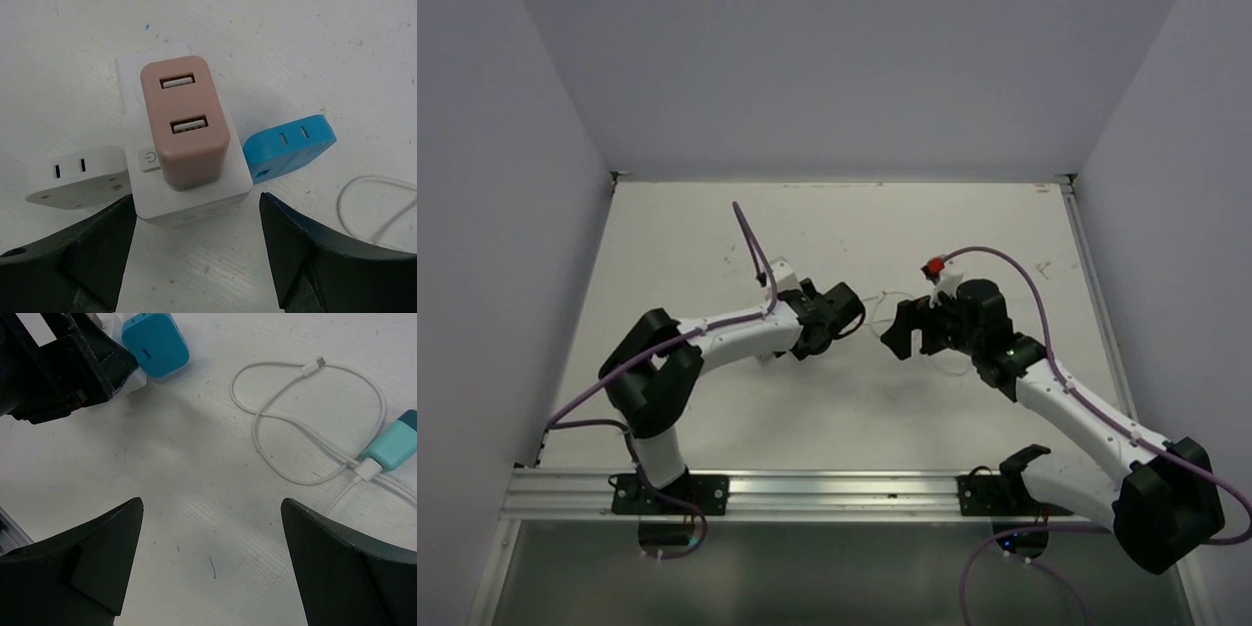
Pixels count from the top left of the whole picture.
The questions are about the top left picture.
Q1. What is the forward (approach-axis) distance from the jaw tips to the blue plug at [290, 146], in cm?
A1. 1.3 centimetres

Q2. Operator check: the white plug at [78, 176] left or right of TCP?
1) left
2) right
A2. 1

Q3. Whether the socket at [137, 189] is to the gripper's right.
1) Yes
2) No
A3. 2

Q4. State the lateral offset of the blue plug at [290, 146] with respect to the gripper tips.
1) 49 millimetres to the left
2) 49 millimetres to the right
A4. 2

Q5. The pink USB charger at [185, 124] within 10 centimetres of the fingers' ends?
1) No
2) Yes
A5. 2

